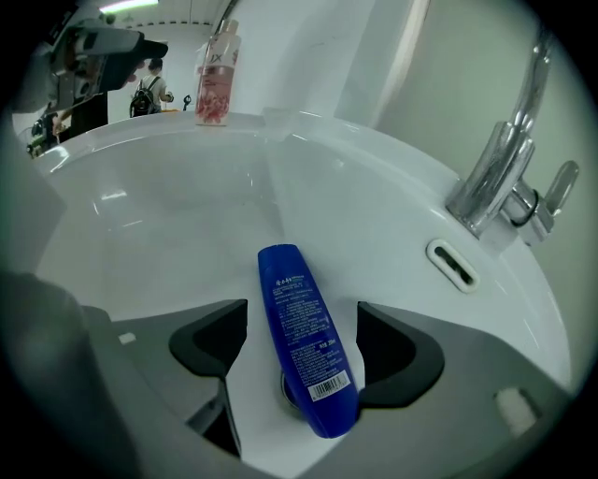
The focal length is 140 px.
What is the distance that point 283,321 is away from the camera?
101 mm

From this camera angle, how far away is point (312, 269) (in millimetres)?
158

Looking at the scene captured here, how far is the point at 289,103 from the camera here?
0.284 m

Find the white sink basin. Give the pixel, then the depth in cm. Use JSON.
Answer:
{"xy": [169, 225], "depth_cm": 15.0}

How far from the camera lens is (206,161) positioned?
0.570 ft

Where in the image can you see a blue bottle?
[303, 341]

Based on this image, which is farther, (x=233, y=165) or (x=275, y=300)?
(x=233, y=165)

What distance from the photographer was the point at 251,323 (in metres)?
0.116

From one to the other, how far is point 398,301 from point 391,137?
224 millimetres

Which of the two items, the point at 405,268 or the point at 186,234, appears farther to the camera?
the point at 186,234

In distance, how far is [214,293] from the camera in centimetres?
12.9

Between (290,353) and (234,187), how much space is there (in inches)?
8.63

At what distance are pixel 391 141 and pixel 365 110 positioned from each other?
5.97 inches

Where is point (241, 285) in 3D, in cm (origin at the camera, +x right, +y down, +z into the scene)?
(-6.4, 5.6, 14.0)

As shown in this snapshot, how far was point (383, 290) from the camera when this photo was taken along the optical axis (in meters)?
0.114

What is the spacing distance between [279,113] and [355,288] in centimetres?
42.2

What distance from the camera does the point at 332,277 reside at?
0.145 meters

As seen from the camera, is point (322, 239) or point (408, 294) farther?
point (322, 239)

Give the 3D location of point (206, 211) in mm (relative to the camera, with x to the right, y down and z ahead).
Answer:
(-137, -32, 180)
